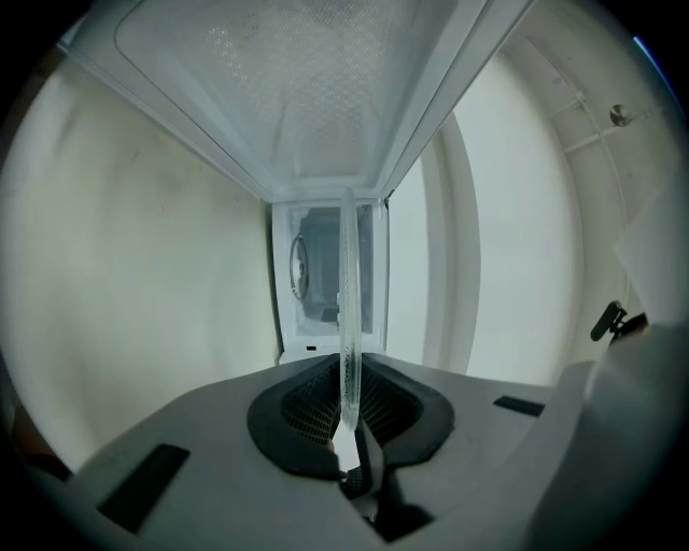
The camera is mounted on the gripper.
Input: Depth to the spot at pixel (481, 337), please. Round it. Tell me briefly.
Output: Close to 0.59 m.
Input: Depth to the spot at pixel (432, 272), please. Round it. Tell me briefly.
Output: Close to 0.72 m.
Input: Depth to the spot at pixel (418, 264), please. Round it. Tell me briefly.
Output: Close to 0.71 m.
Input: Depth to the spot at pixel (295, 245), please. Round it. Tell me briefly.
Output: Close to 0.41 m.
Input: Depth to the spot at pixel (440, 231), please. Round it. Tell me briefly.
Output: Close to 0.71 m.
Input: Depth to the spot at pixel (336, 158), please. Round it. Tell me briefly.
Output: Close to 0.19 m.
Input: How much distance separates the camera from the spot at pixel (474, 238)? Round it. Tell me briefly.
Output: Roughly 0.58 m from the viewpoint.
